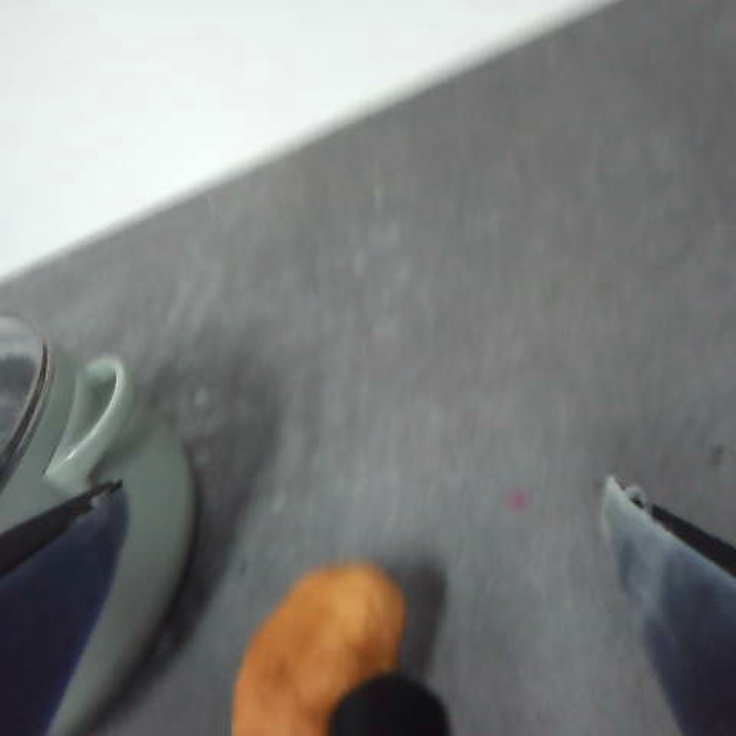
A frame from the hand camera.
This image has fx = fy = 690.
- I'm trying to aim at the potato seen at (324, 646) — tell me the sideways and up/down shift. Answer in centimetres. Format: JSON Use signs: + is right and up.
- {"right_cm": -2.2, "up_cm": -12.9}
- What's the along-axis gap between the gripper tips and the potato seen at (324, 646) in centimetres? Format: JSON
- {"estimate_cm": 9.9}
- Operator question: is the pot seen at (109, 508) on the right of the gripper? Format: JSON
- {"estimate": false}
